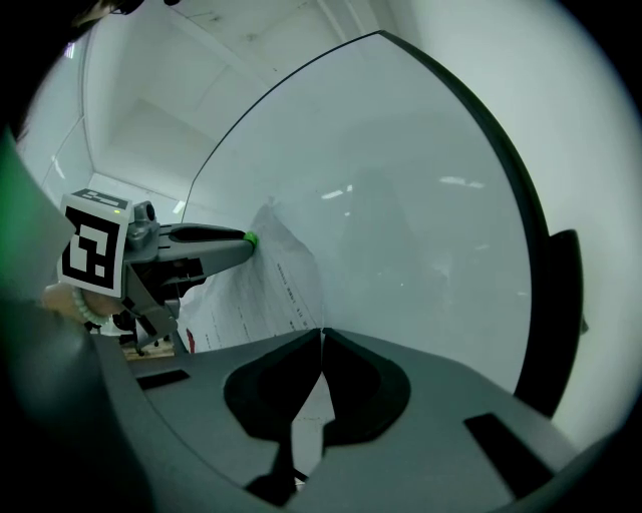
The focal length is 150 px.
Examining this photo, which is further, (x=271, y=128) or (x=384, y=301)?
(x=271, y=128)

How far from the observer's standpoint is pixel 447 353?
66mm

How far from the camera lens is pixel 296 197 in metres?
0.16

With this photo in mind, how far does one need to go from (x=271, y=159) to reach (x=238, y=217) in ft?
0.35

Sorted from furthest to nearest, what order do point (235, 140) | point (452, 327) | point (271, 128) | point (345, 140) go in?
point (235, 140), point (271, 128), point (345, 140), point (452, 327)

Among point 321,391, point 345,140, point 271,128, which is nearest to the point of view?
point 321,391

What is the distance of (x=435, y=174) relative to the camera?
0.09 metres

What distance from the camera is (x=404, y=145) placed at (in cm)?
10.1

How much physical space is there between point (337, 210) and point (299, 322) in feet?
0.35

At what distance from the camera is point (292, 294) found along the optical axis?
14.2 cm

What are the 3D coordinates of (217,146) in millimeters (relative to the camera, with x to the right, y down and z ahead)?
(-508, -523, 551)

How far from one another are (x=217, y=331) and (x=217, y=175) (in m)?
0.44

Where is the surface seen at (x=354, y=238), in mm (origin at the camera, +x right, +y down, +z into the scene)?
(25, -12, 114)

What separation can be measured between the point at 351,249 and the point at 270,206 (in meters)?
0.12

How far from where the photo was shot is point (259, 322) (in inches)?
6.20

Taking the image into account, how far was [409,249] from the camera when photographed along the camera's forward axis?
9.1cm

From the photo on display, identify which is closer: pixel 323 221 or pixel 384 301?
pixel 384 301

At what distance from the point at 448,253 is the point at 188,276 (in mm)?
214

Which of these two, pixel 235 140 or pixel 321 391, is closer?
pixel 321 391

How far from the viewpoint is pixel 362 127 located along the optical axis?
126 mm

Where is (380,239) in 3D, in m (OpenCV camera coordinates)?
(0.041, -0.011, 0.103)

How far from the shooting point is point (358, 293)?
0.345 ft

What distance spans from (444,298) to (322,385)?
12.6 cm
